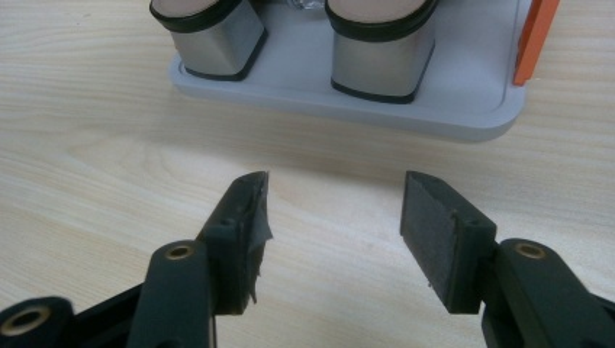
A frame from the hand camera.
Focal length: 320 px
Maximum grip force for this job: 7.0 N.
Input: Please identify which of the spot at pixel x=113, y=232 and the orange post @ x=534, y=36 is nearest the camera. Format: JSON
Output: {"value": "orange post @ x=534, y=36"}
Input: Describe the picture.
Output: Black gripper fingers are open over a pale wood-grain surface, in front of a grey tray holding two containers with dark rims, with an orange piece at its right edge.
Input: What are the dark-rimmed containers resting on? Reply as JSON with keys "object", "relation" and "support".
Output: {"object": "dark-rimmed containers", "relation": "on", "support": "grey tray"}
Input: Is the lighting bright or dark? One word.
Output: Bright
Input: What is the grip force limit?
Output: 7.0 N
